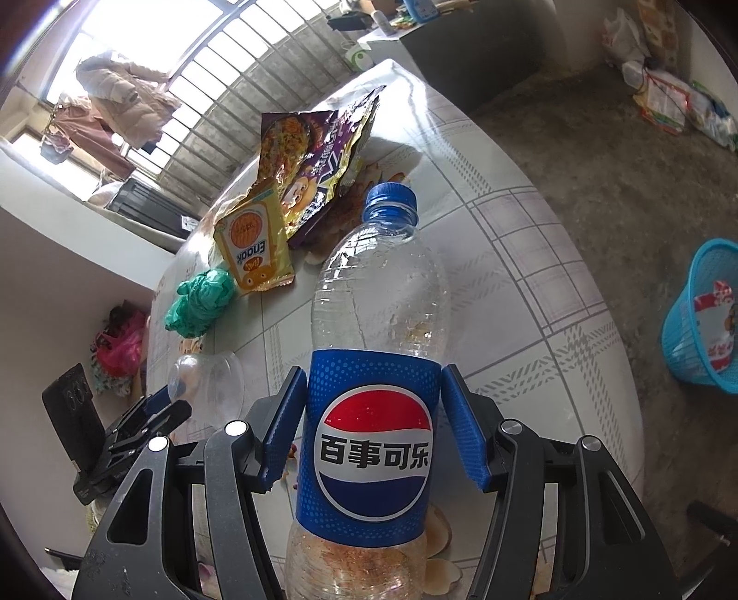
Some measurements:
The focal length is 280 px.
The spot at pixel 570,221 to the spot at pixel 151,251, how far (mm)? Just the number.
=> 1727
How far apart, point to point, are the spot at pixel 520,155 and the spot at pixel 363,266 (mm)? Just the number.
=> 809
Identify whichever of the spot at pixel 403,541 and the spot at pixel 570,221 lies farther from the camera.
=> spot at pixel 570,221
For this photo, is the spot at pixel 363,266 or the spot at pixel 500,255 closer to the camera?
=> spot at pixel 363,266
